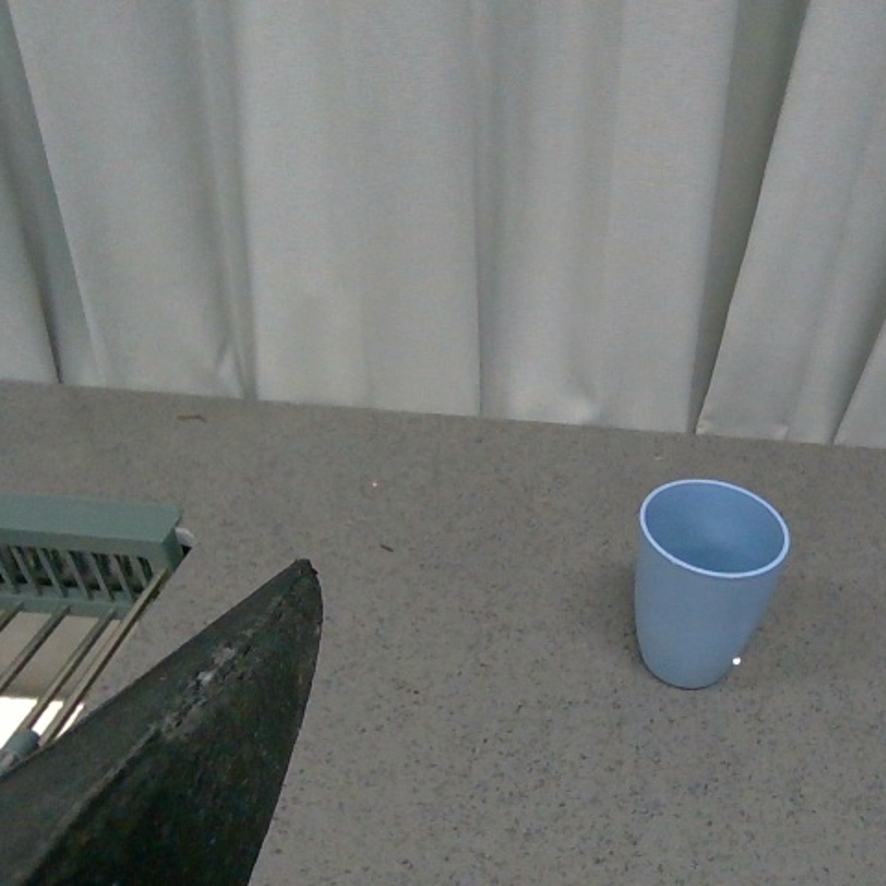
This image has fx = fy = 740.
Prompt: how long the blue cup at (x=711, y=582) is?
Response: 117 mm, roughly.

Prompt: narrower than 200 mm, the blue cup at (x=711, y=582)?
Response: yep

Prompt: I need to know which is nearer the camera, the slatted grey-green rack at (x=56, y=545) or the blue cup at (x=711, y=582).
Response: Looks like the blue cup.

